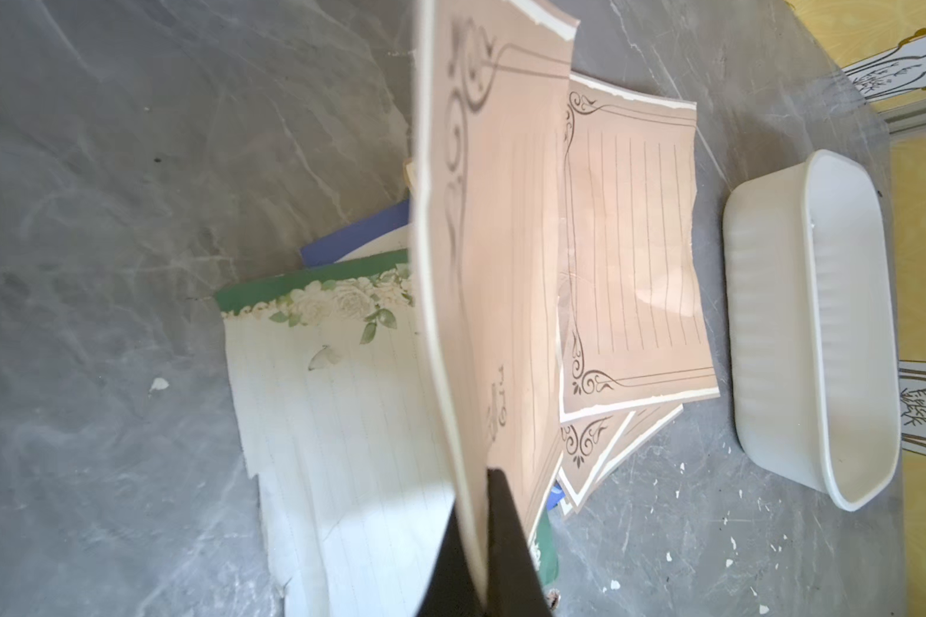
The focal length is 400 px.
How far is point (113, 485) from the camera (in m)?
0.125
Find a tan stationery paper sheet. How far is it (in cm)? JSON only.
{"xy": [635, 341], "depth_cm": 22.9}
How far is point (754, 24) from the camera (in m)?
0.392
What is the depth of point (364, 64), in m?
0.178
